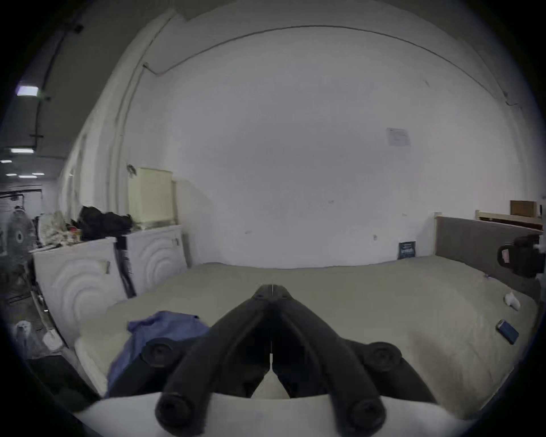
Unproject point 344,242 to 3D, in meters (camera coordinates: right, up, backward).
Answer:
(0.522, -0.171, -1.112)

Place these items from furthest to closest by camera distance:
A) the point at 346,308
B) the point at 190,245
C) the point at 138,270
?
the point at 190,245 → the point at 138,270 → the point at 346,308

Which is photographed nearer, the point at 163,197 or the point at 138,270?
the point at 138,270

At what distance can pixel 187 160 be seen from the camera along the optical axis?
1.337 metres

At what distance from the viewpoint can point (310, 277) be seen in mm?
933

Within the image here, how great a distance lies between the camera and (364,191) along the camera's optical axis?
1.062 m

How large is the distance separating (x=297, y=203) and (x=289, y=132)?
565mm

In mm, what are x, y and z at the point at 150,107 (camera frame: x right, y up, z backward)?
(-1640, 1479, -1382)

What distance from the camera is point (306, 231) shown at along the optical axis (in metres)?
1.163

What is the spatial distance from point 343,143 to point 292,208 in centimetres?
64.2

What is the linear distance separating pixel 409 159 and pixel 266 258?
1445mm

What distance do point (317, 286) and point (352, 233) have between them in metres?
0.523

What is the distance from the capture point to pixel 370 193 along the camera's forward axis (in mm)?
1052

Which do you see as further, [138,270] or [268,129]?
[268,129]

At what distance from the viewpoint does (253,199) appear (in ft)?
4.040

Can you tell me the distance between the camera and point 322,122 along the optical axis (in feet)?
3.540

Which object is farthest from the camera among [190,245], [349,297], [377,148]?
[190,245]

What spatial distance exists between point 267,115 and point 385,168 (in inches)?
40.61

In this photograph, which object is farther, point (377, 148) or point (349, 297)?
point (377, 148)

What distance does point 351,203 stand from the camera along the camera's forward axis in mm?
1088

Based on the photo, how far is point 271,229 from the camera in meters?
1.218

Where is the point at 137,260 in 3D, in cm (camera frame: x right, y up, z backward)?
(-87.5, -26.6, -77.5)

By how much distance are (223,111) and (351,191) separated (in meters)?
1.294
